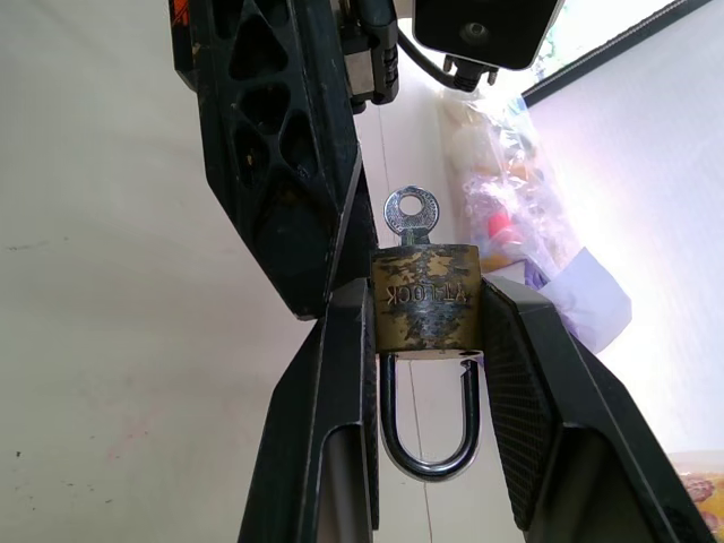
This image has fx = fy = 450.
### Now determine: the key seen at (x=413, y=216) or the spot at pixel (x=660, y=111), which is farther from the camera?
the spot at pixel (x=660, y=111)

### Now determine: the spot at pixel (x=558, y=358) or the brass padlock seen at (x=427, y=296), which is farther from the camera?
the brass padlock seen at (x=427, y=296)

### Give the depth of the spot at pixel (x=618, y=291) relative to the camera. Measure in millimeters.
377 millimeters

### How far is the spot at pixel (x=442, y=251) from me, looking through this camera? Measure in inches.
3.7 inches

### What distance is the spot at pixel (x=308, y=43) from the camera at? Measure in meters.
0.081 meters

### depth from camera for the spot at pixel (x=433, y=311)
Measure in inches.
3.6 inches

